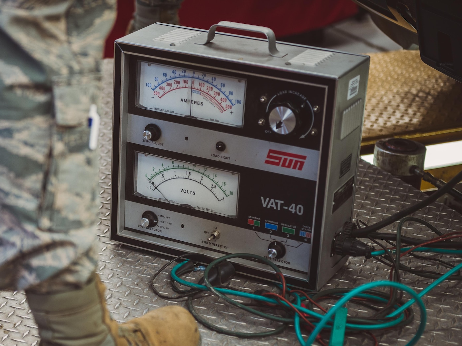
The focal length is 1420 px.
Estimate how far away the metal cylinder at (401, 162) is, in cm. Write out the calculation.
Edges: (373, 161), (424, 161)
Real size ≈ 9.7 cm
Size in the image = 424 - 373 = 51 px
Depth = focal length * real size / size in the image = 1420 * 9.7 / 51 = 270.1 cm
